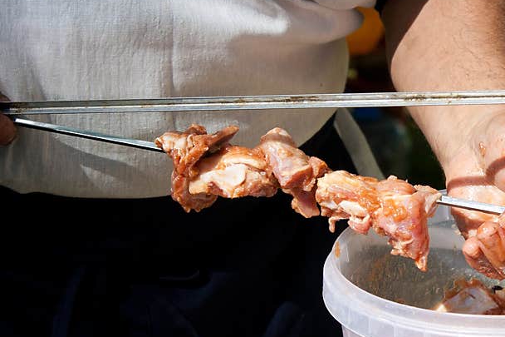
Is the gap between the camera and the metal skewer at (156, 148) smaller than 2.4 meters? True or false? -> True.
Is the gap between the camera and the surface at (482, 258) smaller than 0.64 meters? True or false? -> False.
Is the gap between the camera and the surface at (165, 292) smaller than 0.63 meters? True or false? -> False.
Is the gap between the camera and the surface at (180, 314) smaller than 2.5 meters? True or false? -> True.
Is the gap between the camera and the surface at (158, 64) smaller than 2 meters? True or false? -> True.
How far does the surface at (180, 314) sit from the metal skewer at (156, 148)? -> 26.5 centimeters.
